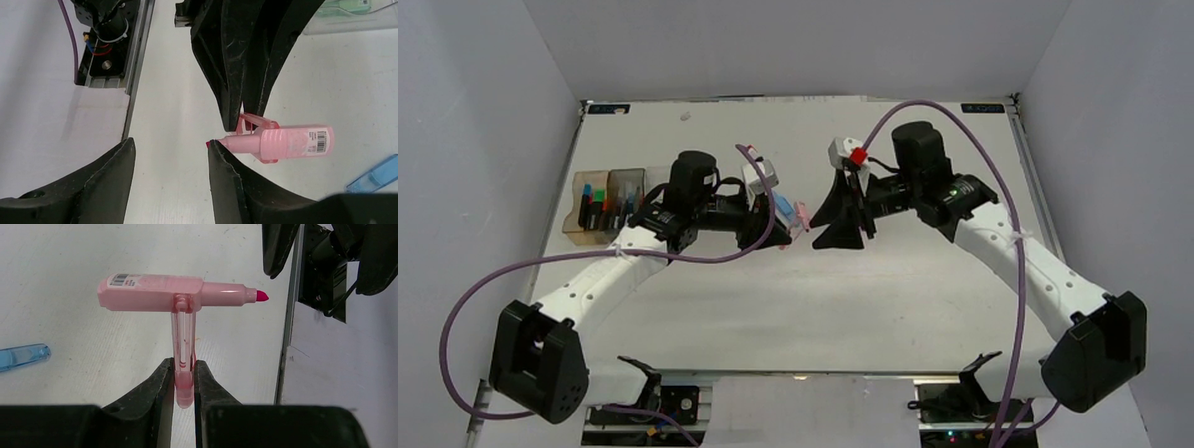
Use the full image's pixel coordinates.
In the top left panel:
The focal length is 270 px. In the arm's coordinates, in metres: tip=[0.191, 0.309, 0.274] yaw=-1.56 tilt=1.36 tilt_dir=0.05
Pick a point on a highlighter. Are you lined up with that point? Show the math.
Highlighter: at (286, 143)
Where the gripper would land if lowered straight down: (209, 210)
Error right in the image ≈ 0.065 m
Error up in the image ≈ 0.005 m
Image right, in the arm's axes = (cos(yaw), sin(yaw)) = (cos(-1.56), sin(-1.56)) = (0.011, -1.000)
Image up, in the arm's axes = (-sin(yaw), cos(yaw)) = (1.000, 0.011)
Move = error right · image right + error up · image up = 0.065 · (0.011, -1.000) + 0.005 · (1.000, 0.011) = (0.006, -0.065) m
Target = tip + move = (0.191, 0.309) + (0.006, -0.065) = (0.197, 0.244) m
Distance to move = √(0.006² + (-0.065)²) = 0.065 m
Lined up (within 0.02 m)? 0.065 ≥ 0.02, so no
